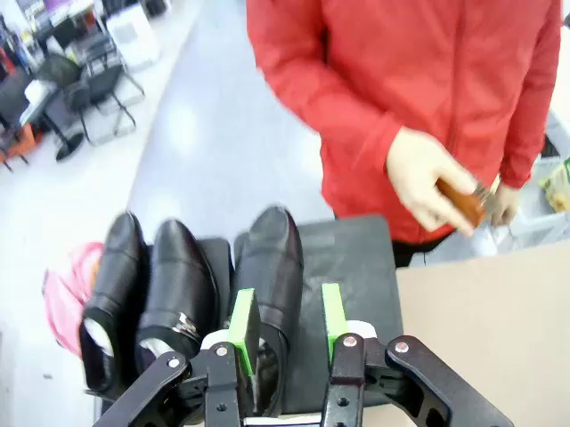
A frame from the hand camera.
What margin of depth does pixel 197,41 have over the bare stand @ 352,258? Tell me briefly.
By about 263.8 cm.
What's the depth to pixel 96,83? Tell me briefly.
The camera is 204.0 cm from pixel 96,83.
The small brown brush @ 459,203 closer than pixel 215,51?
yep
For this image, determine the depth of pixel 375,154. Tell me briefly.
Depth: 40.1 cm.
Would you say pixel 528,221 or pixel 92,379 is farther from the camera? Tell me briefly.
It's pixel 528,221.
